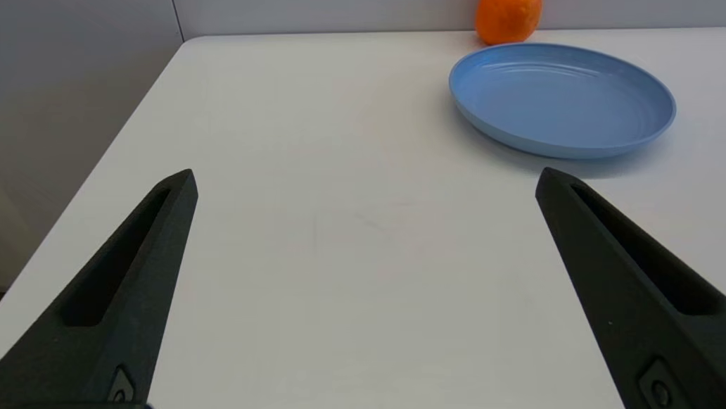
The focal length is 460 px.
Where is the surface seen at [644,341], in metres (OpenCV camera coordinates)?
(0.050, 0.024, 0.083)

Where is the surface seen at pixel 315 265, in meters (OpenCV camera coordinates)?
(-0.033, 0.042, 0.313)

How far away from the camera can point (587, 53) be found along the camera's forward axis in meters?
0.495

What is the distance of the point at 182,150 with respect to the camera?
415mm

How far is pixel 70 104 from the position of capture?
67.8 centimetres

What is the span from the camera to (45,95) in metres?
0.667

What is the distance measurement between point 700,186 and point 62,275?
0.488 m

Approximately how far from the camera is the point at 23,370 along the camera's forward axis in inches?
2.45

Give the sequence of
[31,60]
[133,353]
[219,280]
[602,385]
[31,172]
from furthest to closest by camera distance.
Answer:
1. [31,172]
2. [31,60]
3. [219,280]
4. [602,385]
5. [133,353]

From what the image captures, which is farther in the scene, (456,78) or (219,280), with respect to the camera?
(456,78)

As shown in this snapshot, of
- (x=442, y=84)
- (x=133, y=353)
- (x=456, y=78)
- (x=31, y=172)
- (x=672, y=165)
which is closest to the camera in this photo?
(x=133, y=353)

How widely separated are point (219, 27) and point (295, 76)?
0.565 ft

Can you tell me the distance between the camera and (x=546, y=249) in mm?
323

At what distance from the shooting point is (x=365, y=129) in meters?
0.437

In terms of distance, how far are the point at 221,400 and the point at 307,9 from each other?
50.0cm

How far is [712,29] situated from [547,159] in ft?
1.289

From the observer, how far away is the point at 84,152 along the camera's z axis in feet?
2.422

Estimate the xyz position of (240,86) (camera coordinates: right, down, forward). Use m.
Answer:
(-0.138, -0.132, 0.503)

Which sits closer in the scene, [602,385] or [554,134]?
[602,385]

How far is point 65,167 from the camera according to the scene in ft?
2.495

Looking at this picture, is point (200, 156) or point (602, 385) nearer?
point (602, 385)

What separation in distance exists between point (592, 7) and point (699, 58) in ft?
0.446

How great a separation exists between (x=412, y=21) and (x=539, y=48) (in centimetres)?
17.4
